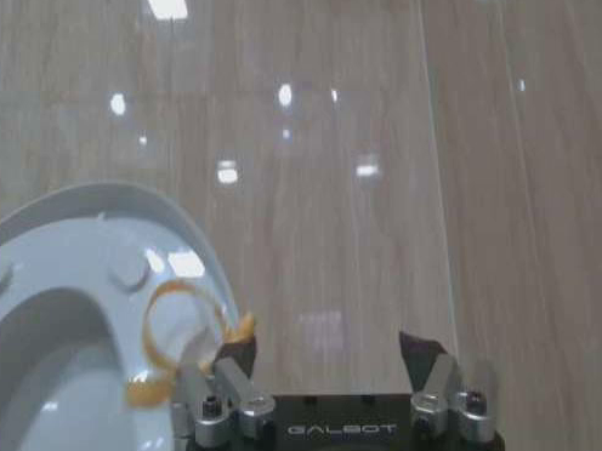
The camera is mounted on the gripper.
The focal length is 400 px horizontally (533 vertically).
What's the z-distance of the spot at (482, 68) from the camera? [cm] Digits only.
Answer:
58.5
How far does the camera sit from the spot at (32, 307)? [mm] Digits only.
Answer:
376
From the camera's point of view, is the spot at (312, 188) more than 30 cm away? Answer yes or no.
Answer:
Yes.
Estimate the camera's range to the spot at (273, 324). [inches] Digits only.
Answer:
25.1
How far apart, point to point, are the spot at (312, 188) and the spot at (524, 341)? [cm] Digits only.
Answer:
37.3
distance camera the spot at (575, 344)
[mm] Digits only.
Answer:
397
